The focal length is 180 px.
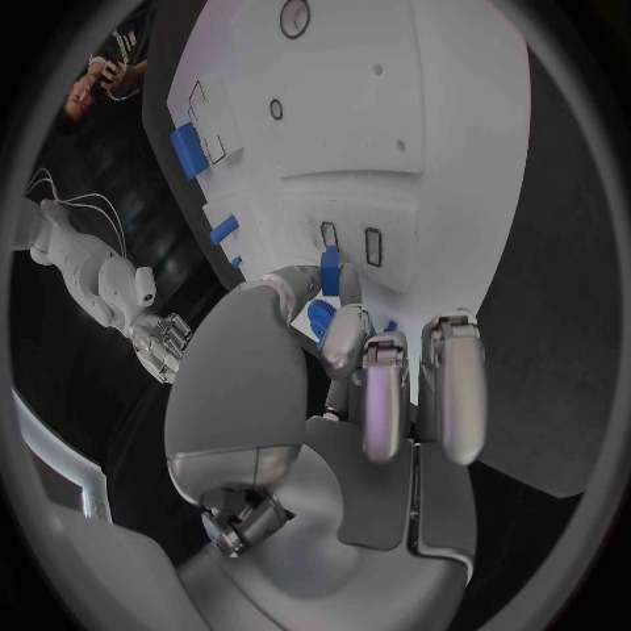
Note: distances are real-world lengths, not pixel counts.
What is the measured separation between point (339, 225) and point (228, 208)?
0.551ft

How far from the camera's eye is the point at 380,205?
0.09 metres

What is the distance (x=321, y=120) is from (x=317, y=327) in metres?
0.18

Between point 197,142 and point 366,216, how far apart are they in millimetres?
232

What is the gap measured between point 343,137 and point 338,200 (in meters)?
0.03

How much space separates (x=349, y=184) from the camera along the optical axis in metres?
0.10

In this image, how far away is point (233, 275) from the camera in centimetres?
42.9

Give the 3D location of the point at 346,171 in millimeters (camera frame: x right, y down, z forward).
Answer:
(18, -75, 100)

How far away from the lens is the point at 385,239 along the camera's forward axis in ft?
0.34

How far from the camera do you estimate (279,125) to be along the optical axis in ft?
0.31

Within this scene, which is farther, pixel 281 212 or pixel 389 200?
pixel 281 212

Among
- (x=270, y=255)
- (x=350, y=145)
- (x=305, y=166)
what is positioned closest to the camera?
(x=350, y=145)

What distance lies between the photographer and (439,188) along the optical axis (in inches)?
2.78

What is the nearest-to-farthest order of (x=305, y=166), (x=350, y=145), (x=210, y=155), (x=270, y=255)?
(x=350, y=145) < (x=305, y=166) < (x=210, y=155) < (x=270, y=255)

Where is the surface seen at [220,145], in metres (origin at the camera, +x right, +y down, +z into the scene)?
(-0.090, -0.127, 0.121)

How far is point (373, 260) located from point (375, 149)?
0.199ft

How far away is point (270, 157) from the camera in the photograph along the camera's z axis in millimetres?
117

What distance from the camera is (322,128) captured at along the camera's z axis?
3.24 inches

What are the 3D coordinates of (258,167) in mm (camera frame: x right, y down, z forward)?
(-57, -114, 143)

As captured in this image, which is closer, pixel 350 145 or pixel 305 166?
pixel 350 145

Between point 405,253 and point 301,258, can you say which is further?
point 301,258

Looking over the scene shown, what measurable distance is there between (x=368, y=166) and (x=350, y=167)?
12 millimetres

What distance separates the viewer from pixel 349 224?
115 mm
